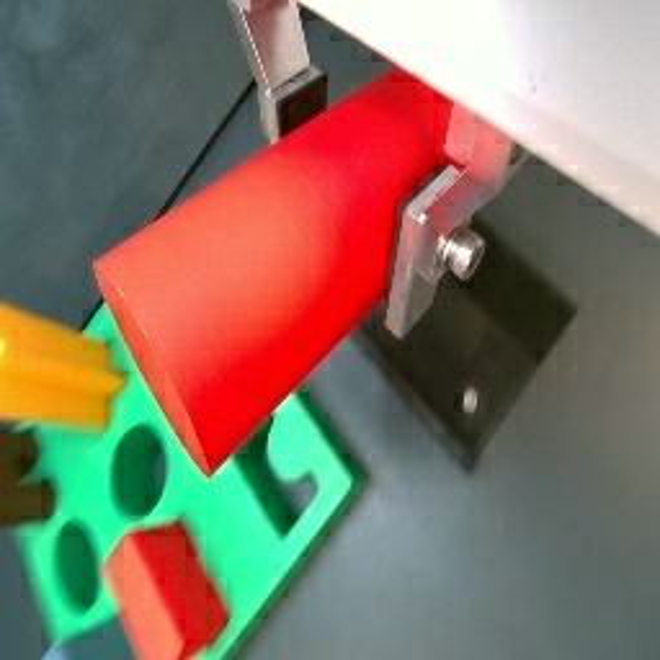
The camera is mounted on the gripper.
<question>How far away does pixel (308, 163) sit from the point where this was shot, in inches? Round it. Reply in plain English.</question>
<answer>Seen from the camera, pixel (308, 163) lies at a depth of 5 in.</answer>
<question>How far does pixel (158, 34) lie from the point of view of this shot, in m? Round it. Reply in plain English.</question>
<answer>Pixel (158, 34) appears at a camera distance of 0.36 m.</answer>
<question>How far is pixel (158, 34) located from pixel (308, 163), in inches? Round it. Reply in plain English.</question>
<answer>The 3D distance between pixel (158, 34) and pixel (308, 163) comes to 13 in.</answer>
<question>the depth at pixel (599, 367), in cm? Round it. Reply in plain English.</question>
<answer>From where the picture was taken, pixel (599, 367) is about 28 cm away.</answer>
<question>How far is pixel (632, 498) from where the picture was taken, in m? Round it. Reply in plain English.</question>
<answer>Pixel (632, 498) lies at roughly 0.26 m from the camera.</answer>
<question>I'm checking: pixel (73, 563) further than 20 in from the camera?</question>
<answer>Nope</answer>
